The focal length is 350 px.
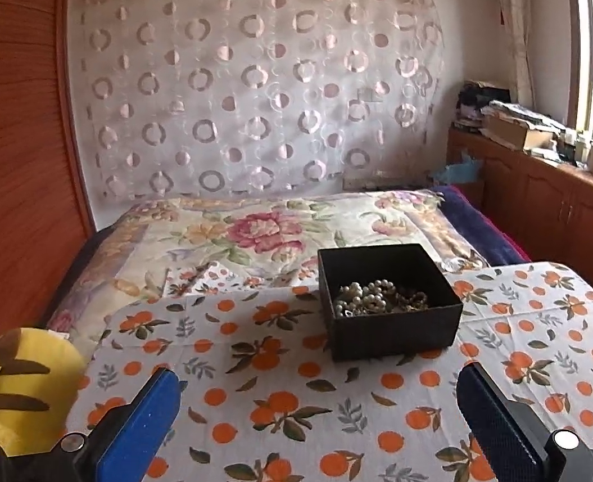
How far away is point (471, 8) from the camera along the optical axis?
5.772ft

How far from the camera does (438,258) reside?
3.307 ft

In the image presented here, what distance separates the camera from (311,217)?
4.299 feet

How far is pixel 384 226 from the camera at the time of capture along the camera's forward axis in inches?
48.14

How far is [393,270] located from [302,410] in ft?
0.686

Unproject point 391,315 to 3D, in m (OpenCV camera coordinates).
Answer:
(0.084, 0.065, 0.293)

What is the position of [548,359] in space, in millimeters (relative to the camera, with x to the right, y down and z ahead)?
(270, 122, 283)

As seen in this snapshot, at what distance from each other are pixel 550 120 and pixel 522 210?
22.75 inches

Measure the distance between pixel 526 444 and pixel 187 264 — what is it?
3.445ft

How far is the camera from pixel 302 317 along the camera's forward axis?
1.255 feet

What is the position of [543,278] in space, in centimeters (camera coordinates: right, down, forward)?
(36.6, 4.8, 41.6)

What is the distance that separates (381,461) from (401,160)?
2.175 m

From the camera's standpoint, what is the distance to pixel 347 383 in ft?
0.967

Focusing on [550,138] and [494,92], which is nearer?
[550,138]

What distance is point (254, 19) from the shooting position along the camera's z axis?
5.695 ft

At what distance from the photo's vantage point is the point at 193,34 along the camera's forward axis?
172.5cm

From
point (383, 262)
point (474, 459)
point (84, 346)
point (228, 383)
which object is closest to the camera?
point (474, 459)

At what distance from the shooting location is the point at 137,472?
0.228 ft

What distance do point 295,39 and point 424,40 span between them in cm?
81.9

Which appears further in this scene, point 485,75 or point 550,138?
point 485,75

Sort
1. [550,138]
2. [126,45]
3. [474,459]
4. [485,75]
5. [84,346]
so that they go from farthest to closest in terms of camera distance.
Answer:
1. [485,75]
2. [126,45]
3. [550,138]
4. [84,346]
5. [474,459]

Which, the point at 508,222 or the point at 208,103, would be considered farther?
the point at 208,103

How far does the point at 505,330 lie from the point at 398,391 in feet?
0.527
